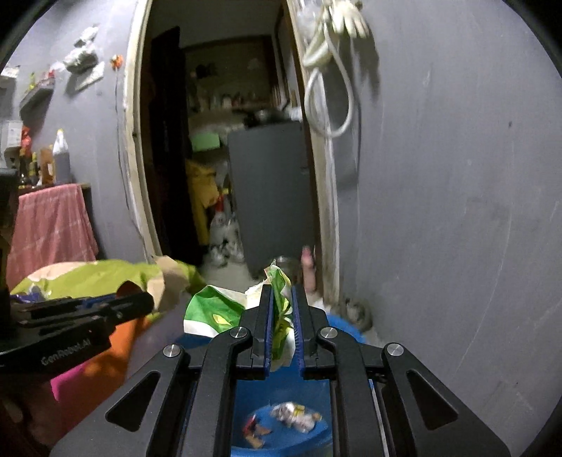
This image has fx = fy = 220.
<question>What's the depth to the basin at (281, 393)? Use m.</question>
<answer>0.378 m</answer>
<question>depth of the spot at pixel (431, 130) relative to the wrapper at (214, 313), how much more
Use m.</question>
<answer>0.239 m</answer>
<question>What's the depth to the spot at pixel (232, 115)? Use m.</question>
<answer>1.759 m</answer>
<question>Estimate, in the real 3D scene, the distance from the wrapper at (214, 313) to the spot at pixel (280, 70). Use m.</question>
<answer>2.116 m</answer>
<question>Which one is deeper in the image, the spot at pixel (428, 109) or the spot at pixel (321, 85)?</question>
<answer>The spot at pixel (321, 85)</answer>
